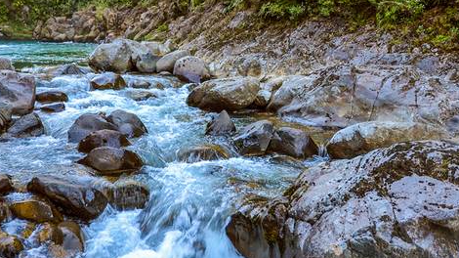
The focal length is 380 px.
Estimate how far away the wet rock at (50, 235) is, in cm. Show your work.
Opposite edges: (36, 234), (63, 234)
Real size ≈ 30.2 cm
Size in pixels = 63 - 36 = 27 px
Depth = focal length * real size / size in pixels = 380 * 30.2 / 27 = 425.0 cm
